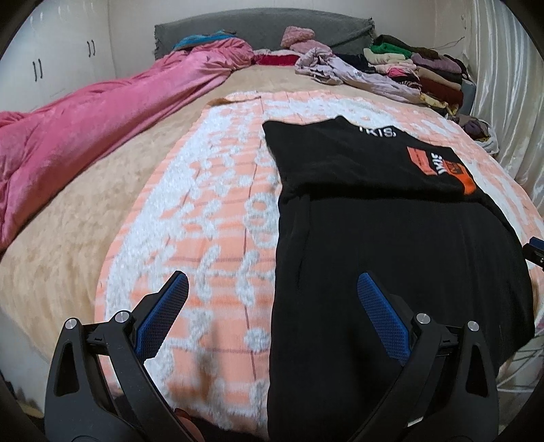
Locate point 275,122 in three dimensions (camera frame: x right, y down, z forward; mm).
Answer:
(5, -144, 296)

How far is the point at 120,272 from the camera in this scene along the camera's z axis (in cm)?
15.3

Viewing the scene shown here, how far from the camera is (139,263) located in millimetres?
163

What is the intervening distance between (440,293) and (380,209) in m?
0.11

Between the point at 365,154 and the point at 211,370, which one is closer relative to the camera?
the point at 211,370

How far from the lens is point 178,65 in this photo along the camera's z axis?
57.1 centimetres

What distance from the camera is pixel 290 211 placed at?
19.9 centimetres

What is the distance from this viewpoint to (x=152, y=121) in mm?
454

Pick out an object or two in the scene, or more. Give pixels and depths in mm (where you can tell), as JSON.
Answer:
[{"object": "black shirt", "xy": [391, 238], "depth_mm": 173}, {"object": "pink quilt", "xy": [84, 129]}]

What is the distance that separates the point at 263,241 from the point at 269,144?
0.16m

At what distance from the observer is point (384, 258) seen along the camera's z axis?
0.16 metres

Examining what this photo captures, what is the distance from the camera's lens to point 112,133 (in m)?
0.36

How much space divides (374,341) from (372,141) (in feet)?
0.99

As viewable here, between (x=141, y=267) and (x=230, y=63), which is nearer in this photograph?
(x=141, y=267)

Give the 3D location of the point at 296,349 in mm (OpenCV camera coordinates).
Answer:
(16, 86, 116)

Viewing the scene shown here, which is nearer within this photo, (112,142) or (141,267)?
(141,267)

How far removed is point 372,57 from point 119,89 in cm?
193.4

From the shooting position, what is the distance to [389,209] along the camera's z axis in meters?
0.20
